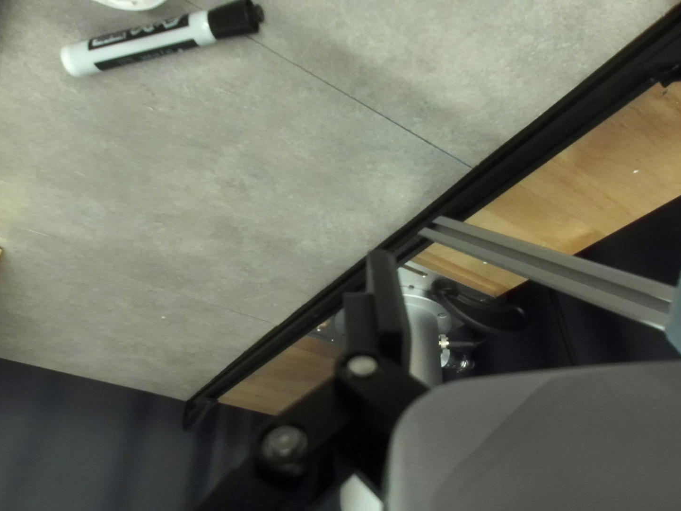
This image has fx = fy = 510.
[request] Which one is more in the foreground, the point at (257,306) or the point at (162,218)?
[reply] The point at (162,218).
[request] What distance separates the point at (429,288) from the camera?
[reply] 20.2 in.
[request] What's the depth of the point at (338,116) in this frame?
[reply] 13.3 in.
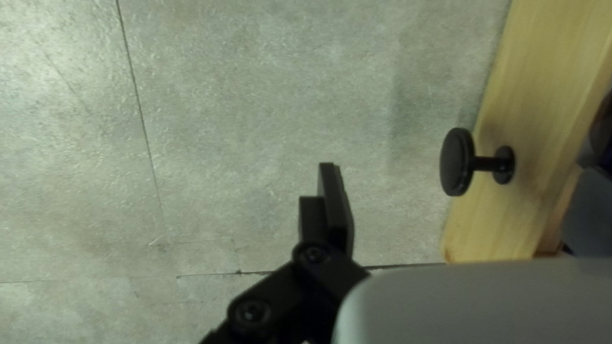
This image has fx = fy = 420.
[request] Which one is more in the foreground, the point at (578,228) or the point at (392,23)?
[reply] The point at (578,228).
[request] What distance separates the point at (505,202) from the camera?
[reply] 7.4 in.
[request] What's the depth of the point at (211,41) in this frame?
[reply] 7.6 in.
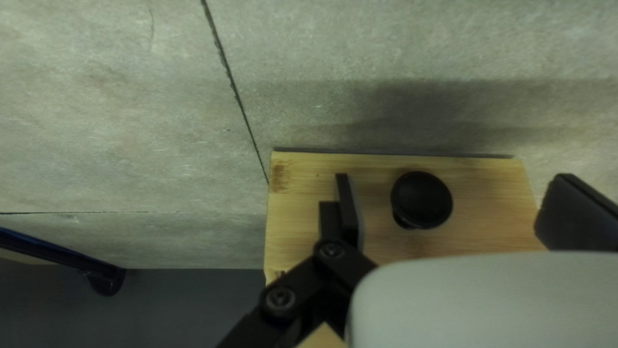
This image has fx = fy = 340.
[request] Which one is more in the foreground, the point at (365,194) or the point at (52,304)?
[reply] The point at (365,194).
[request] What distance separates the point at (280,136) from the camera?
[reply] 7.8 in.
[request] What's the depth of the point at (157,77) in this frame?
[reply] 6.0 in.
